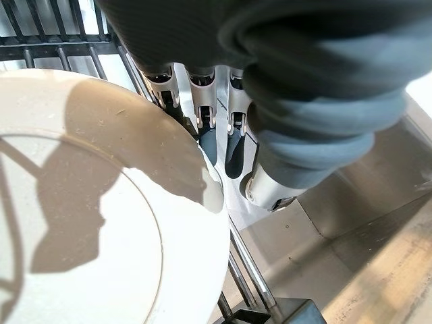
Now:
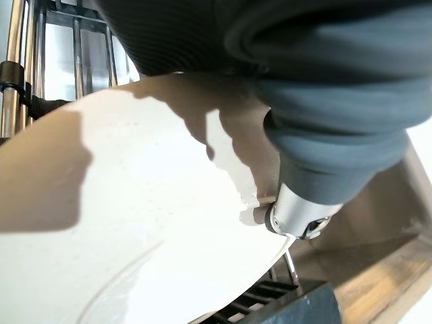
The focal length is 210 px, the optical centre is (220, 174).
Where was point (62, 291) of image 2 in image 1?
out of view
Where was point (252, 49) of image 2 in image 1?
on the gripper
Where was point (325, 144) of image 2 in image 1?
moved
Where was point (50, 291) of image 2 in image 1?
out of view
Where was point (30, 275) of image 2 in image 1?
out of view
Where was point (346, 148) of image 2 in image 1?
moved
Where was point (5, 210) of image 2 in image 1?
out of view
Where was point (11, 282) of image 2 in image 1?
out of view
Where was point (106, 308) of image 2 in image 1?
out of view
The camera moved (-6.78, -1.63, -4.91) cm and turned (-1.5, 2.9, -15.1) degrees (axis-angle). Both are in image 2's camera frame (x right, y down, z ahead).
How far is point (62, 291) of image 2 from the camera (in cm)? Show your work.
Match in image 1: out of view, so can't triangulate
Depth by eye: about 9.4 cm
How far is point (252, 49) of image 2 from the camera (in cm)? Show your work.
Match in image 1: it moves with the camera, so can't triangulate
Depth by eye: about 5.8 cm
